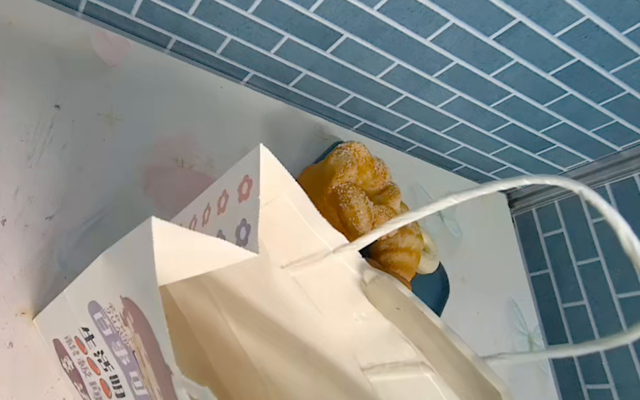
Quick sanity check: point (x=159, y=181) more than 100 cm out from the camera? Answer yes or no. no
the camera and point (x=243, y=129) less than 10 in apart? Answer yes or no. no
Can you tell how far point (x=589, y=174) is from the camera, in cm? Close to 96 cm.
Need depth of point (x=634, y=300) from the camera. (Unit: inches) Its depth is about 35 in.
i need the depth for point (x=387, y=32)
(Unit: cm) The camera is 62 cm from point (x=387, y=32).
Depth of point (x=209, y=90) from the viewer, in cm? Depth: 60 cm.
